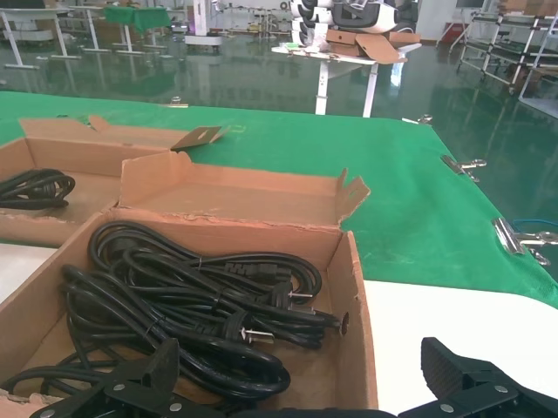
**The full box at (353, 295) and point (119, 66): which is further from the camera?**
point (119, 66)

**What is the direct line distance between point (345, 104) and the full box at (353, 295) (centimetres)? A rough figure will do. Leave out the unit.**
347

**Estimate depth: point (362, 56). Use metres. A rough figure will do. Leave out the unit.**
1.68

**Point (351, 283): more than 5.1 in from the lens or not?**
Yes

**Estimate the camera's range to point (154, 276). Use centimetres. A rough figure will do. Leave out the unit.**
28

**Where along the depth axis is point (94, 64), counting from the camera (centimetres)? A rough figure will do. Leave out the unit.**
470

